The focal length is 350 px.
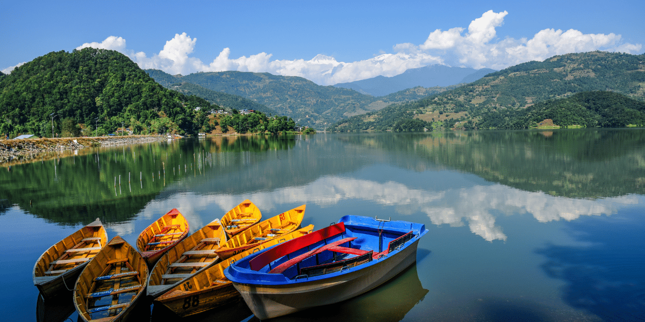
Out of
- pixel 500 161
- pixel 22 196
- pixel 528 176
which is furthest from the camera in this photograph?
pixel 500 161

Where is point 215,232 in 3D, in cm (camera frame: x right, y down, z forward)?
(-468, 315, 1528)

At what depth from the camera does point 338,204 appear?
2658 centimetres

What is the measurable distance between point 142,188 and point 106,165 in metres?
22.9

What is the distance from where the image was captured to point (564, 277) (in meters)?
13.9

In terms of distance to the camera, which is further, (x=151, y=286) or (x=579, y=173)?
(x=579, y=173)

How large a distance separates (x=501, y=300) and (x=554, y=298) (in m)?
1.96

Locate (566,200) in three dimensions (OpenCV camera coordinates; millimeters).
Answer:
(18268, 3001, 26094)

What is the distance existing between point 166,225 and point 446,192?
22.3 m

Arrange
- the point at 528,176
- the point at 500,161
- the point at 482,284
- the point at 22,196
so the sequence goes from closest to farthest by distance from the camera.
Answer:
1. the point at 482,284
2. the point at 22,196
3. the point at 528,176
4. the point at 500,161

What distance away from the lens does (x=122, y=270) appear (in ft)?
40.0

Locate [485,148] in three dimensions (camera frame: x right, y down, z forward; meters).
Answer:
(34.67, -2.69, 74.25)

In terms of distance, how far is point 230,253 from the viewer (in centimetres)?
1236

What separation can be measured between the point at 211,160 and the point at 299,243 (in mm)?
47298

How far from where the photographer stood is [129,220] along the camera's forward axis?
73.6 feet

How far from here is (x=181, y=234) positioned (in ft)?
55.3

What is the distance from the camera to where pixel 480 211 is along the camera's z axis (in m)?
23.9

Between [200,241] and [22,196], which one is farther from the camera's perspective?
[22,196]

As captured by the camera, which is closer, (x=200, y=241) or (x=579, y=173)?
(x=200, y=241)

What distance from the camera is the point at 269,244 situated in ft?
44.4

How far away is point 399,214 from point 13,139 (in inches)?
3516

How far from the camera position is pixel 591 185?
3120 cm

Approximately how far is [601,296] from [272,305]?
11.6 metres
